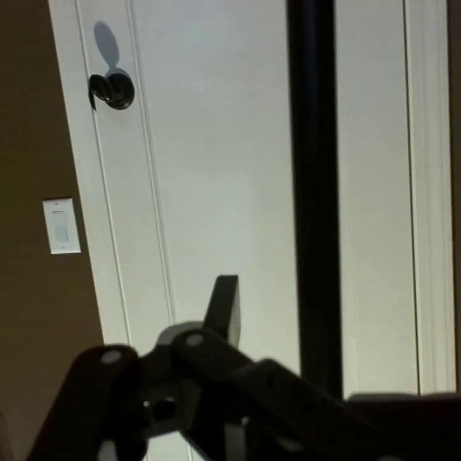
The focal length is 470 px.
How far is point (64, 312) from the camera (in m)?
1.039
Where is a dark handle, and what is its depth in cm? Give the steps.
Location: (111, 88)
Edge pixels: (89, 91), (134, 91)
Size in the image = 134 − 89 = 45 px
True size ≈ 8.3 cm
Distance = focal length × true size / size in the image = 470 × 8.3 / 45 = 86.7 cm
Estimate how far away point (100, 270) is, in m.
0.987
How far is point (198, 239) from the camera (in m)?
0.919
